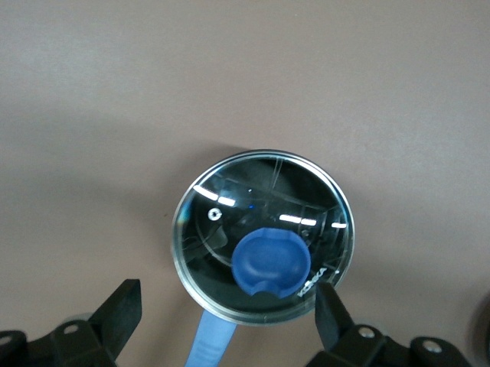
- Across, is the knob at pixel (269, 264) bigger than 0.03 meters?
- Yes
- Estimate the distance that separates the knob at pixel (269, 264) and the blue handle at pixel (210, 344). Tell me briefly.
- That's roughly 0.126 meters.
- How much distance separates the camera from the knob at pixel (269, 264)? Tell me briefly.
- 0.224 meters from the camera.
